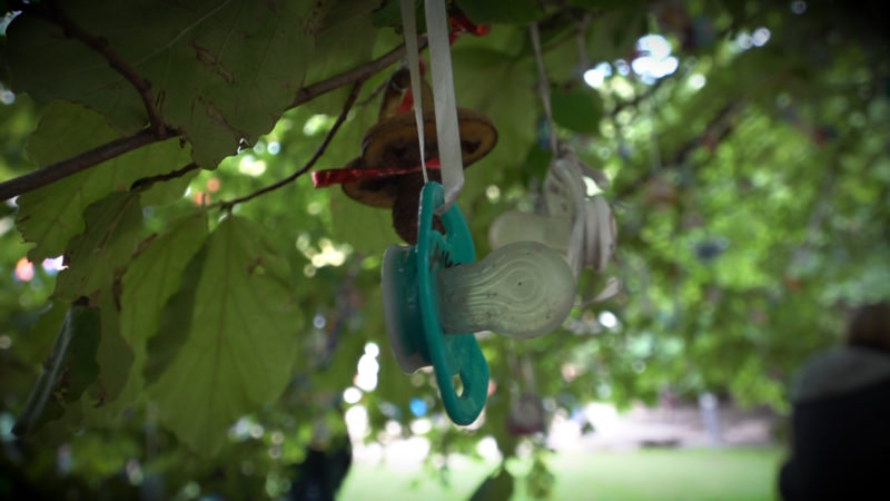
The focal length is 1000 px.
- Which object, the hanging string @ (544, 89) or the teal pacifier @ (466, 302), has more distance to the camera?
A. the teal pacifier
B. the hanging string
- B
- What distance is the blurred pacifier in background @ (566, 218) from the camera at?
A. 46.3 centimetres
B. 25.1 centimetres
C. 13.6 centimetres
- B
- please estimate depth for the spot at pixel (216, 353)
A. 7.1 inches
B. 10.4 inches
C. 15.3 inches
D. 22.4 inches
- B
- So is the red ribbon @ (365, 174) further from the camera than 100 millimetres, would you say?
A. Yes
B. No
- A
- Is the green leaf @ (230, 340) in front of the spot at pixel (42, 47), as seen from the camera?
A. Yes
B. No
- B
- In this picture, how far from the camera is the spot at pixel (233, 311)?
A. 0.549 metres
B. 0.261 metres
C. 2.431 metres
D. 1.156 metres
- B
